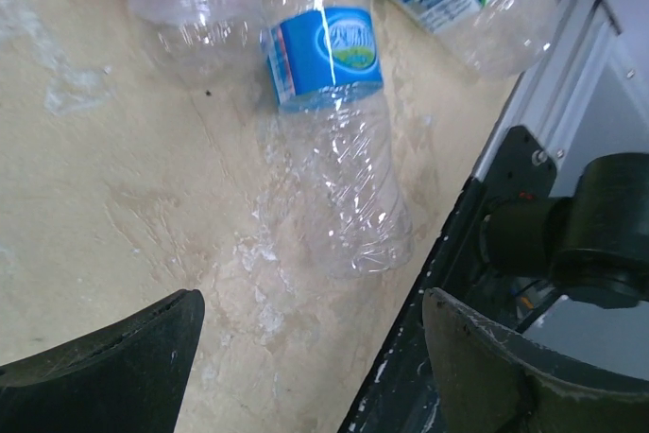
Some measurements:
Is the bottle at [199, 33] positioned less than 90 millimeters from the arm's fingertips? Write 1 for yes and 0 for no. 0
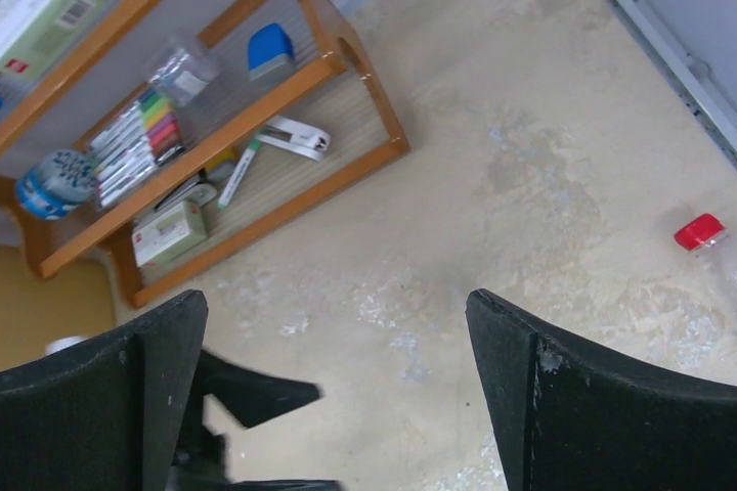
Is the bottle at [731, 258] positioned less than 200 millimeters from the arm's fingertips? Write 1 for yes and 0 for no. 0
